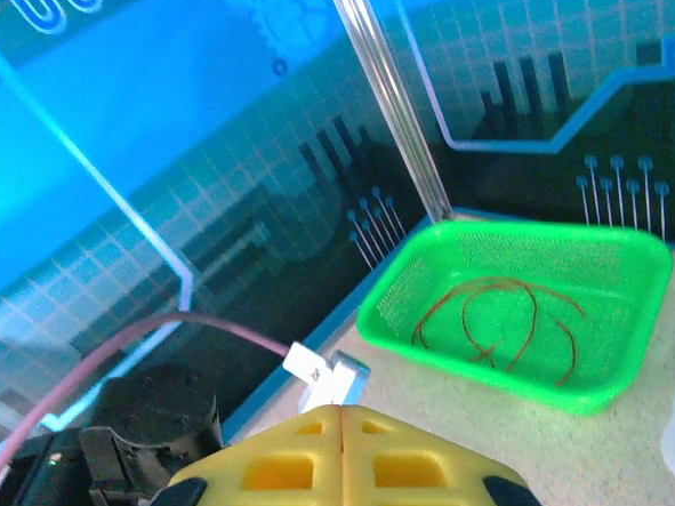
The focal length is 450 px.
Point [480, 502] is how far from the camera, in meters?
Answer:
The camera is 0.06 m from point [480, 502].
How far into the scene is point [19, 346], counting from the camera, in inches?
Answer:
Close to 23 in.
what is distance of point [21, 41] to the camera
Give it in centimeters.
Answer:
It's roughly 53 cm from the lens.
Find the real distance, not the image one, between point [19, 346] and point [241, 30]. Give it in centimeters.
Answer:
About 55 cm.
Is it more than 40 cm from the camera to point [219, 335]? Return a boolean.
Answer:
True
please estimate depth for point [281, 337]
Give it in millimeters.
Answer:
837 mm, roughly.
